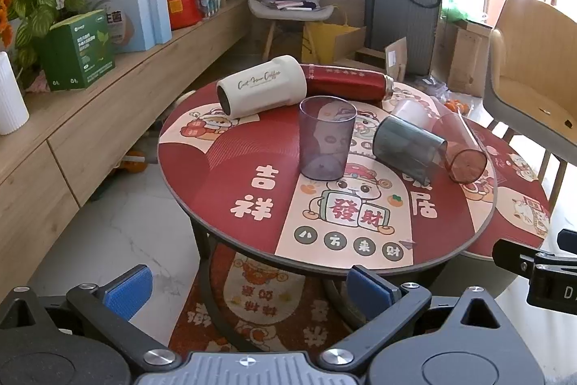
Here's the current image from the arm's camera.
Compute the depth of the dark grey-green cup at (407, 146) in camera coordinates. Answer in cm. Roughly 34.4 centimetres
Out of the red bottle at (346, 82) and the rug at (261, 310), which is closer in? The red bottle
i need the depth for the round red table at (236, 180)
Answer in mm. Roughly 384 millimetres
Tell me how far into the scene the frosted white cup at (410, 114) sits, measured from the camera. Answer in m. Roughly 0.399 metres
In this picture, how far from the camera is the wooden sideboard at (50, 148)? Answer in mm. Roughly 573 millimetres
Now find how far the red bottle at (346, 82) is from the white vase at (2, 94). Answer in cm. Roughly 75.5 centimetres
